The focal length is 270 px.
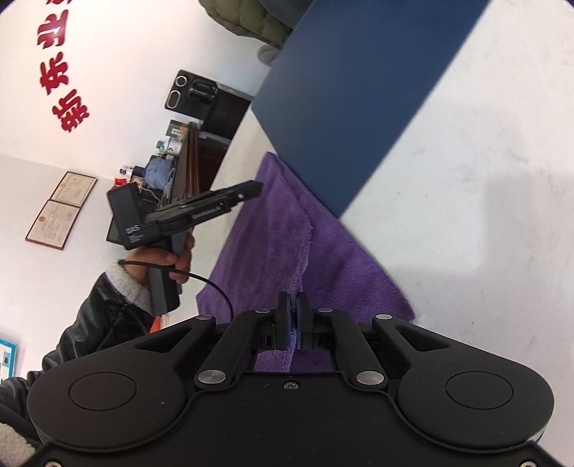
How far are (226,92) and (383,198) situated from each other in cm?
163.6

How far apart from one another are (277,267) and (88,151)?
2.229 meters

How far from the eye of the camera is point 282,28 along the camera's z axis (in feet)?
2.552

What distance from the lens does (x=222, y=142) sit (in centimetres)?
174.1

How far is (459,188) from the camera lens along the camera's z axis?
0.409 ft

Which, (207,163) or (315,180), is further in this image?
(207,163)

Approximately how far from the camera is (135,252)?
0.287 metres

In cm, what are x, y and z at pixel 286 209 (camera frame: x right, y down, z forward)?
(-0.4, -3.0, 27.6)

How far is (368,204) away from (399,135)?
0.179 ft

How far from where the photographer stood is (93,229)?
1.412 meters

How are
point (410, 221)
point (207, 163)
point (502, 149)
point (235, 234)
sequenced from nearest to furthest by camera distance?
point (502, 149)
point (410, 221)
point (235, 234)
point (207, 163)

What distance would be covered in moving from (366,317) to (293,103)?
0.892 feet

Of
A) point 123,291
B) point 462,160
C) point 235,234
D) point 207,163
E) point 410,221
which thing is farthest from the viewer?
point 207,163

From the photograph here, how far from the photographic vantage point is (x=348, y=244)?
19.5 centimetres

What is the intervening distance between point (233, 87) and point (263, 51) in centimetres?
34.6

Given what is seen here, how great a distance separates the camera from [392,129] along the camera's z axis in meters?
0.173

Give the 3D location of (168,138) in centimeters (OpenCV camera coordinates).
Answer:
(-85.1, -70.2, 165.2)

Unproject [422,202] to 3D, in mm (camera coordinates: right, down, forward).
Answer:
(79, -22, 146)

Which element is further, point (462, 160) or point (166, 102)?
point (166, 102)

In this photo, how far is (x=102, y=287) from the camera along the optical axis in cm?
27.8

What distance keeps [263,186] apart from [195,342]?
273 millimetres

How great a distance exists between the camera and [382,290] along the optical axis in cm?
16.1

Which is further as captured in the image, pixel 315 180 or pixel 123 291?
pixel 123 291
